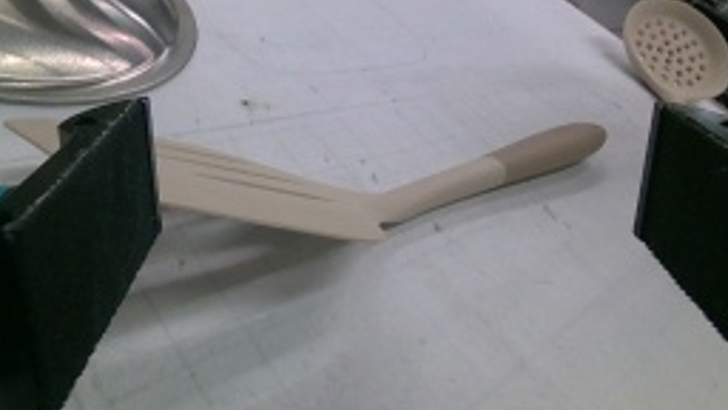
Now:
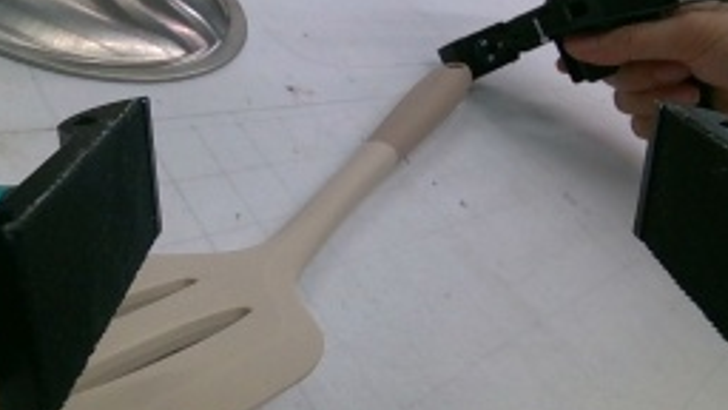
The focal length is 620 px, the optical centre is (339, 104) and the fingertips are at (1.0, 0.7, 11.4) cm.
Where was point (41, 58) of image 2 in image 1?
out of view
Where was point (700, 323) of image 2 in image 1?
[696, 335]
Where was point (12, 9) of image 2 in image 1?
out of view
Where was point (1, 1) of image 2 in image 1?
out of view
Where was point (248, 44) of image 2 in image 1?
[198, 53]
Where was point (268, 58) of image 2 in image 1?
[221, 68]
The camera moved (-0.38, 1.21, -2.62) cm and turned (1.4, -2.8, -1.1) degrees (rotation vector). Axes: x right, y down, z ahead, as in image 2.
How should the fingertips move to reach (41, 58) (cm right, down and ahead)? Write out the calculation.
In image 1: out of view, so can't triangulate
Depth by eye ≈ 22.1 cm
Right of the camera = (x − centre x) × depth ÷ focal length = (41 − 339) × 22.1 ÷ 620 = -10.6 cm
Down from the camera = (y − centre y) × depth ÷ focal length = (58 − 104) × 22.1 ÷ 620 = -1.6 cm
Offset = (right, down, depth) − fingertips = (-10.6, -1.6, 22.1) − (1.0, 0.7, 11.4) = (-11.6, -2.3, 10.7) cm
Between the fingers? no
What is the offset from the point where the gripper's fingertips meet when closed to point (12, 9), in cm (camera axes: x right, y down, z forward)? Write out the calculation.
In image 1: out of view, so can't triangulate
Depth by eye ≈ 23.1 cm
Right of the camera = (x − centre x) × depth ÷ focal length = (12 − 339) × 23.1 ÷ 620 = -12.2 cm
Down from the camera = (y − centre y) × depth ÷ focal length = (9 − 104) × 23.1 ÷ 620 = -3.5 cm
Offset = (right, down, depth) − fingertips = (-12.2, -3.5, 23.1) − (1.0, 0.7, 11.4) = (-13.2, -4.2, 11.7) cm
Between the fingers? no
